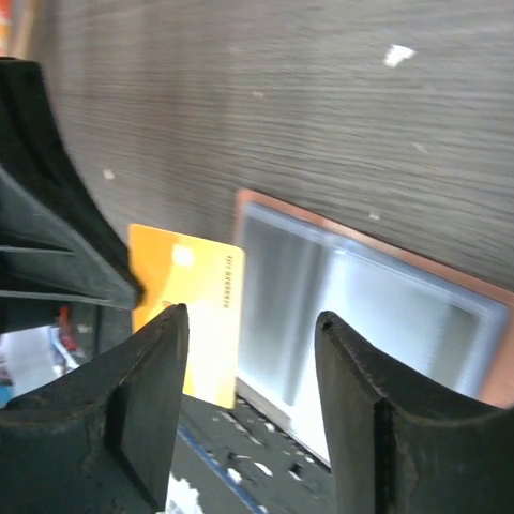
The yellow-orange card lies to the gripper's left.
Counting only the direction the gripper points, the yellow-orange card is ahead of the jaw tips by 5 centimeters.
